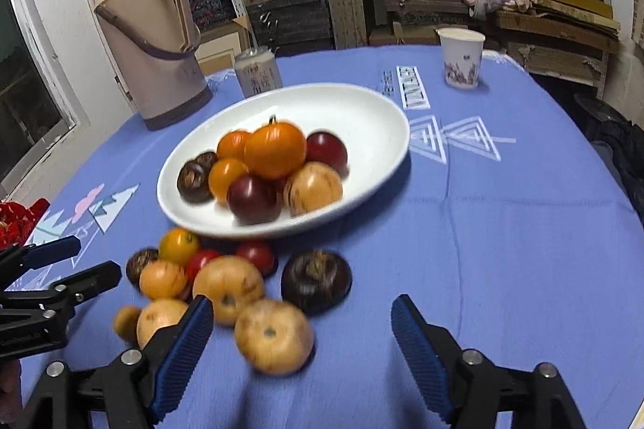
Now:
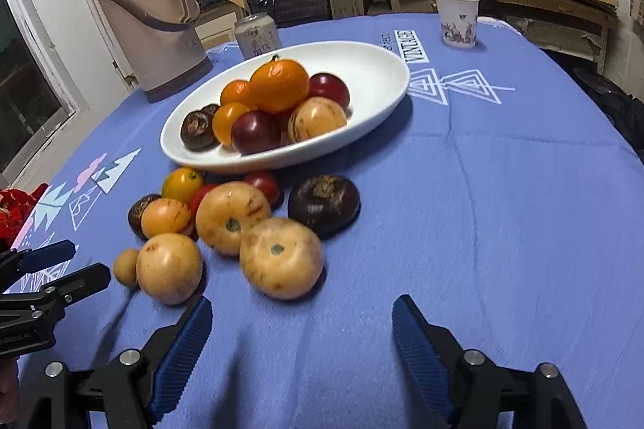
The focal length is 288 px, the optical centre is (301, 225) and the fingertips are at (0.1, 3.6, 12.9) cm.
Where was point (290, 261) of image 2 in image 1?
[282, 345]
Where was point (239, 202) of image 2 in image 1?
[234, 280]
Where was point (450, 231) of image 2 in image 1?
[437, 310]
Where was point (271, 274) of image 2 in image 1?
[264, 357]
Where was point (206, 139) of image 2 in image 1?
[202, 193]
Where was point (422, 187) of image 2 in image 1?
[413, 262]
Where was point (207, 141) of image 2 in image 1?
[203, 195]
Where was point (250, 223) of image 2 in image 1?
[245, 301]
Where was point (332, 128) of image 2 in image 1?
[327, 202]
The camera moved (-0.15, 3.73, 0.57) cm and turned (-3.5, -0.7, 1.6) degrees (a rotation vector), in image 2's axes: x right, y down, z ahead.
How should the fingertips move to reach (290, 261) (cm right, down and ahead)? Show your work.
Match in image 1: (282, 345)
Lens distortion: too large to triangulate
Depth by eye ≈ 13.9 cm
Right of the camera = (x − centre x) × depth / focal length = (290 − 301) × 13.9 / 288 = -0.5 cm
Down from the camera = (y − centre y) × depth / focal length = (261 − 225) × 13.9 / 288 = 1.7 cm
Offset = (right, down, depth) − fingertips = (-0.5, 1.7, 13.9) − (0.1, 3.6, 12.9) = (-0.6, -1.9, 1.0) cm
Between the fingers? maybe
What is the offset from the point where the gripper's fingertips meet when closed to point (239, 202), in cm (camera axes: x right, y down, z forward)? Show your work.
Match in image 1: (234, 280)
Lens distortion: small
Corrected for the turn = (234, 280) rotated by (3.5, 0.7, -1.6) degrees = (240, 264)
Parallax in y = 264 − 202 = 62 px
Pixels from centre = 264 − 225 = 39 px
Depth = (focal length × move down − pixels from centre × move ahead) / parallax = (288 × 3.73 − 39 × 0.57) / 62 = (1074.24 − 22.23) / 62 = 1052.01 / 62 = 17.0 cm
Right of the camera = (x − centre x) × depth / focal length = (239 − 301) × 17.0 / 288 = -3.7 cm
Down from the camera = (y − centre y) × depth / focal length = (202 − 225) × 17.0 / 288 = -1.4 cm
Offset = (right, down, depth) − fingertips = (-3.7, -1.4, 17.0) − (0.1, 3.6, 12.9) = (-3.8, -5.0, 4.1) cm
Between the fingers? no
